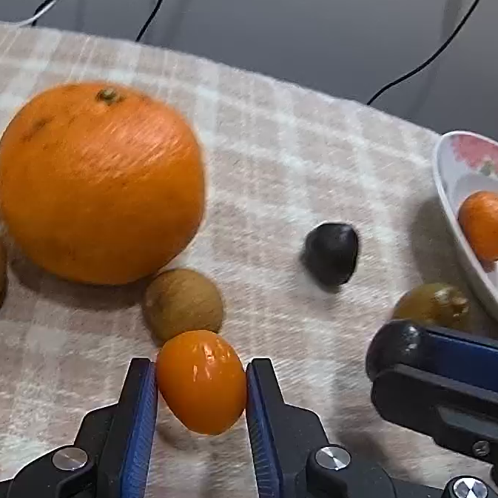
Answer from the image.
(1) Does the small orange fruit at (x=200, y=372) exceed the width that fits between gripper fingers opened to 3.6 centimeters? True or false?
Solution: false
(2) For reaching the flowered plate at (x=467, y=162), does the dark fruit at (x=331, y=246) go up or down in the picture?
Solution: up
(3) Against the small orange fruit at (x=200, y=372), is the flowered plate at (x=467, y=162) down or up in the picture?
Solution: up
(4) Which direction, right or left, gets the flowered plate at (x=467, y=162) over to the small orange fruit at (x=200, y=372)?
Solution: left
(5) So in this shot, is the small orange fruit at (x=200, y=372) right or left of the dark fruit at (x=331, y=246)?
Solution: left
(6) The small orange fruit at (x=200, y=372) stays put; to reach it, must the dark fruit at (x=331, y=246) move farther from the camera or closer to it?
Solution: closer
